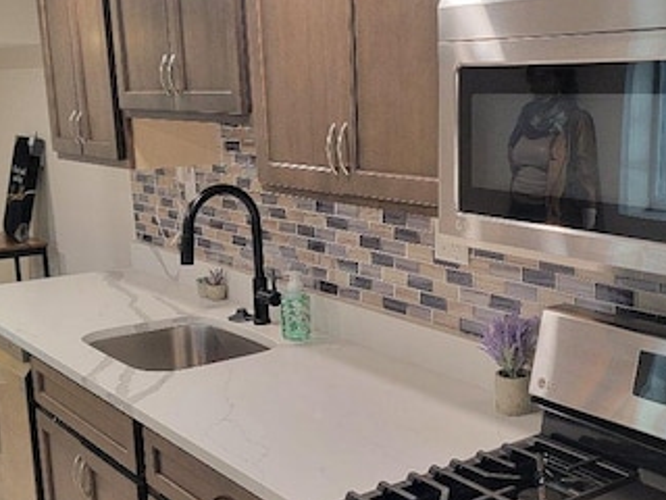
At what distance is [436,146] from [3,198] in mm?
4115

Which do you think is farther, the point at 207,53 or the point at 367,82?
the point at 207,53

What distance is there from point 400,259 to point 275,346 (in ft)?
1.40

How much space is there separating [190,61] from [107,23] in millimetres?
515

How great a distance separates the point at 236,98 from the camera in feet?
7.16

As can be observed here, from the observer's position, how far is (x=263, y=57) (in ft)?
6.77

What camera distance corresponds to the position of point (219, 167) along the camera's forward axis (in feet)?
9.73

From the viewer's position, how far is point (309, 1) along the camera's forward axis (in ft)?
6.20

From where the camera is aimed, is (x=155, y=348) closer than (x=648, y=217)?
No

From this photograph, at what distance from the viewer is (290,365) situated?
7.18 ft

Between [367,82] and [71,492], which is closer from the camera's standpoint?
[367,82]

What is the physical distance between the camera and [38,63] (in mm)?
4339

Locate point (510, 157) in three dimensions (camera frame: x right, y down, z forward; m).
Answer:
(0.28, -0.15, 1.34)

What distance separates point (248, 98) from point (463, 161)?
0.87 metres

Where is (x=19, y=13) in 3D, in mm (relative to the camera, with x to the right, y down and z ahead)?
(-1362, -1040, 4073)

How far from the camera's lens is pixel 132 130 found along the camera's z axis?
279 cm

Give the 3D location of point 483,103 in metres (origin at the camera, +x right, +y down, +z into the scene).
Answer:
(0.24, -0.23, 1.37)

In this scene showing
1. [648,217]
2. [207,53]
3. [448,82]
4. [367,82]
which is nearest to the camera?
[648,217]

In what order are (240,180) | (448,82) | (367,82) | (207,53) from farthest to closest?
(240,180)
(207,53)
(367,82)
(448,82)

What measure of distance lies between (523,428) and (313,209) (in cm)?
104

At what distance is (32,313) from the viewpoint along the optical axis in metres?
2.82

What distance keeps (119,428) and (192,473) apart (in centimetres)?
35

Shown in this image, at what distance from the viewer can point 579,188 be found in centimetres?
123
